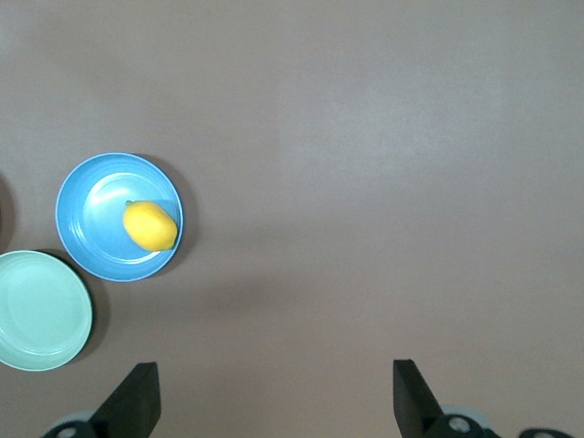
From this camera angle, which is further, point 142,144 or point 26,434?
point 26,434

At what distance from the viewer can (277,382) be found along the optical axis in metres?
0.664

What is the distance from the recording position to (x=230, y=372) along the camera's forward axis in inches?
26.30

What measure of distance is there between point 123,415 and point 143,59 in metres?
0.608

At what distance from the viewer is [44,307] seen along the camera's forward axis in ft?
2.155

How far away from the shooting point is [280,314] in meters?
0.649

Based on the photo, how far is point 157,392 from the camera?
0.489 ft

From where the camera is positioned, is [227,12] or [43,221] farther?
[43,221]

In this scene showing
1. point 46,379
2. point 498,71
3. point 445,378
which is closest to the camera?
point 498,71

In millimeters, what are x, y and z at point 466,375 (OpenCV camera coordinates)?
(286, 257, 638)

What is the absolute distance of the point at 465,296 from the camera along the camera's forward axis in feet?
2.042

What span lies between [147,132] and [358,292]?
0.419 metres

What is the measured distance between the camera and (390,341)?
0.641 metres

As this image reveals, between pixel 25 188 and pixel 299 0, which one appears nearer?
pixel 299 0

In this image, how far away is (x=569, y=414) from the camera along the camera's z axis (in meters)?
0.633

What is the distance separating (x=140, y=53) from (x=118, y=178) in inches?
7.65

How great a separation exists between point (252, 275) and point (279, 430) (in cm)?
27.6

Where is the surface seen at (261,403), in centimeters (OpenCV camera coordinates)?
(-5.1, 31.3, 67.1)

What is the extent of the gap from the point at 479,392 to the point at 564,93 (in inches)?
19.15

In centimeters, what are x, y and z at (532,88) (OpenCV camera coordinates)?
(35.7, -19.3, 57.7)

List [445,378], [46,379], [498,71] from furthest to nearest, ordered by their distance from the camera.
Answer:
[46,379]
[445,378]
[498,71]

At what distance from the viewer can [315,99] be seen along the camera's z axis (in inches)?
23.75

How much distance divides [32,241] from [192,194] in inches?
11.18
